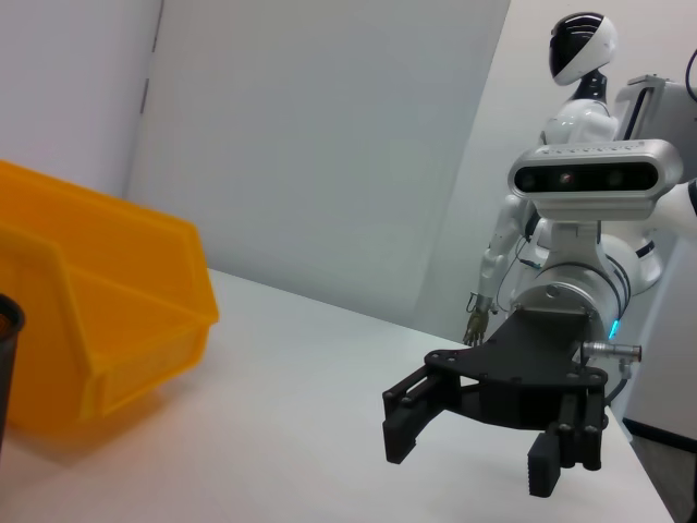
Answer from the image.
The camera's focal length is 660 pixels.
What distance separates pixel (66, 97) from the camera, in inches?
Approximately 25.7 inches.
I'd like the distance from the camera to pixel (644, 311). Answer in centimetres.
Approximately 194.8 centimetres.
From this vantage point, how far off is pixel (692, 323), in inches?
Approximately 102.3 inches.
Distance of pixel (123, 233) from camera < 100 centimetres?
Yes.
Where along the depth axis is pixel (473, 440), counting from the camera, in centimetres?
Approximately 53.9 centimetres.
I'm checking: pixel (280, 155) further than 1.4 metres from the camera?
No.
